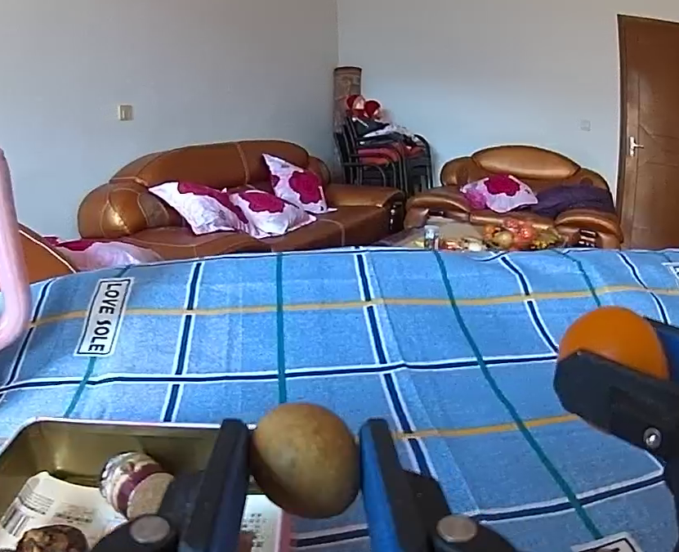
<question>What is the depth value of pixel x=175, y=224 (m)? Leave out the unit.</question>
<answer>2.366</answer>
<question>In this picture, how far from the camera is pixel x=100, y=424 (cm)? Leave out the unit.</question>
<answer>23.1</answer>
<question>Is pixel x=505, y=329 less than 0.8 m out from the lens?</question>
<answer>yep</answer>
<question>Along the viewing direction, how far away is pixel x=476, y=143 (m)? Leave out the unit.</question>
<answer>4.168</answer>
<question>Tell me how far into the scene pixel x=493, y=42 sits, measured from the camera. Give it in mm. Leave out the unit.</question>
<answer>3896</answer>
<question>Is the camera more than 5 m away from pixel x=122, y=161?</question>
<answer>nope</answer>
